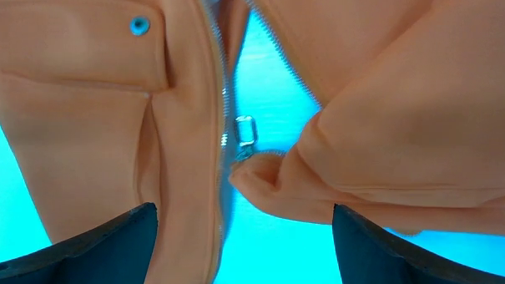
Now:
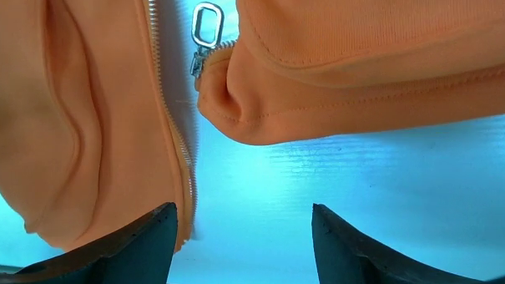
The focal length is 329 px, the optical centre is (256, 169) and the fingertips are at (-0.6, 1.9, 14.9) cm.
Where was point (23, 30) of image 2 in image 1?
[120, 138]
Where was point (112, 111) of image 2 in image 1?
[171, 200]
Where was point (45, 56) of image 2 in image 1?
[134, 159]
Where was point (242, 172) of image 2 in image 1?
[265, 251]
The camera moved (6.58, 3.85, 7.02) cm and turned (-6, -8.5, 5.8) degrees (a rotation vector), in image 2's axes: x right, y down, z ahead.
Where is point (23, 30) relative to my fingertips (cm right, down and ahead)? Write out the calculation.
Same point in image 1: (120, 138)
Lens distortion: small
Corrected for the turn = (120, 138) rotated by (6, 8.5, -5.8) degrees = (169, 116)
Disparity in x = 169 - 23 = 146 px
Pixels from centre = 169 - 256 = -87 px
Depth = (focal length * move right - pixels from centre * move ahead) / disparity = (329 * 6.58 - (-87) * 7.02) / 146 = (2164.82 - (-610.74)) / 146 = 2775.56 / 146 = 19.0 cm
Right of the camera ≈ -13.6 cm
Down from the camera ≈ -8.2 cm
From the fingertips = (right, down, depth) - fingertips = (-13.6, -8.2, 19.0) - (-0.6, 1.9, 14.9) = (-13.0, -10.1, 4.1) cm
Between the fingers? no
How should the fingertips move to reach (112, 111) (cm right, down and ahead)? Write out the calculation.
Same point in image 1: (171, 200)
Lens distortion: small
Corrected for the turn = (171, 200) rotated by (6, 8.5, -5.8) degrees = (223, 171)
Disparity in x = 223 - 112 = 111 px
Pixels from centre = 223 - 256 = -33 px
Depth = (focal length * move right - pixels from centre * move ahead) / disparity = (329 * 6.58 - (-33) * 7.02) / 111 = (2164.82 - (-231.66)) / 111 = 2396.48 / 111 = 21.6 cm
Right of the camera = (x - centre x) * depth / focal length = (112 - 256) * 21.6 / 329 = -9.5 cm
Down from the camera = (y - centre y) * depth / focal length = (111 - 169) * 21.6 / 329 = -3.8 cm
From the fingertips = (right, down, depth) - fingertips = (-9.5, -3.8, 21.6) - (-0.6, 1.9, 14.9) = (-8.9, -5.7, 6.7) cm
Between the fingers? no
